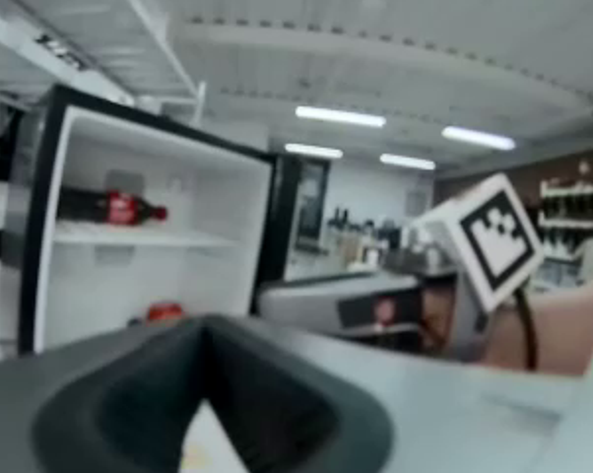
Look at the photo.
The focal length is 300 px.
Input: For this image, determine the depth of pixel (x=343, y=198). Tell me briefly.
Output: Its depth is about 6.19 m.
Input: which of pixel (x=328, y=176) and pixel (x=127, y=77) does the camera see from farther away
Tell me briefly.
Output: Pixel (x=328, y=176) lies farther out.
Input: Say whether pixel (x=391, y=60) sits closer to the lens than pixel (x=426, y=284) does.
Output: No.
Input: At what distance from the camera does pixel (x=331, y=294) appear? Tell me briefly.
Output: Estimated at 0.18 m.
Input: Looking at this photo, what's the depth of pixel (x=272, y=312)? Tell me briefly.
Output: Its depth is about 0.18 m.
